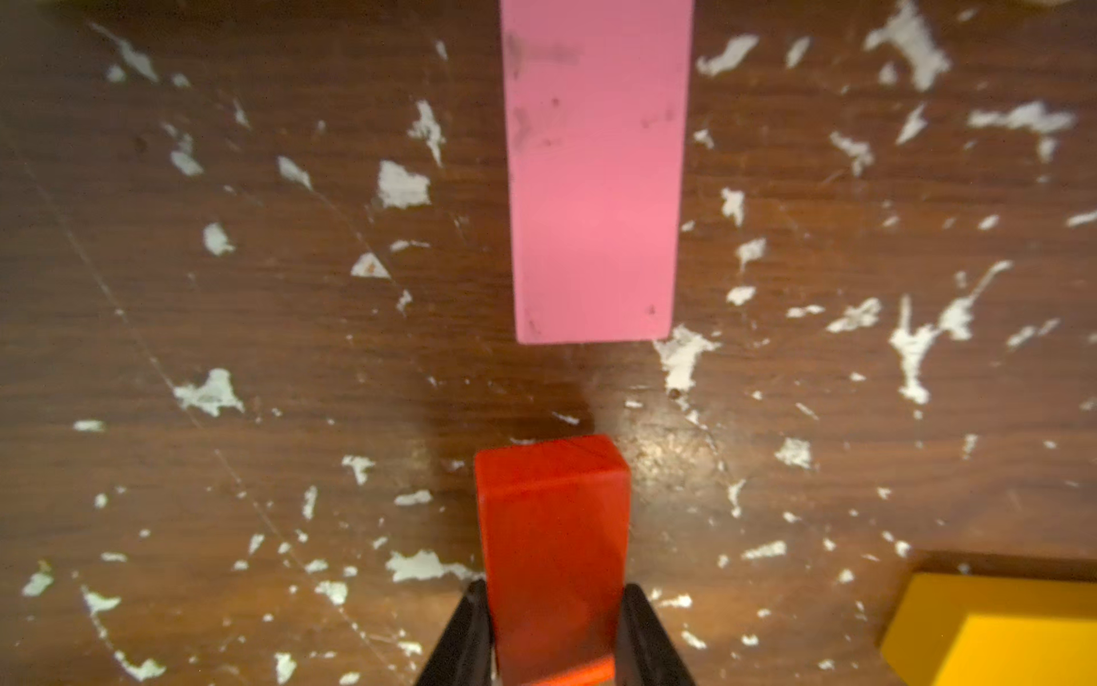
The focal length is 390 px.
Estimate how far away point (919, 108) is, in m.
0.076
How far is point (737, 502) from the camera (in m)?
0.101
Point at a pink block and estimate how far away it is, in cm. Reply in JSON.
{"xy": [592, 267], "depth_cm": 6.7}
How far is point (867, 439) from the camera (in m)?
0.098
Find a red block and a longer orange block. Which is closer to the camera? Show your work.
Red block: pixel (550, 489), depth ≈ 7.3 cm
Longer orange block: pixel (977, 630), depth ≈ 10.1 cm
Depths: 7.3 < 10.1
Answer: red block
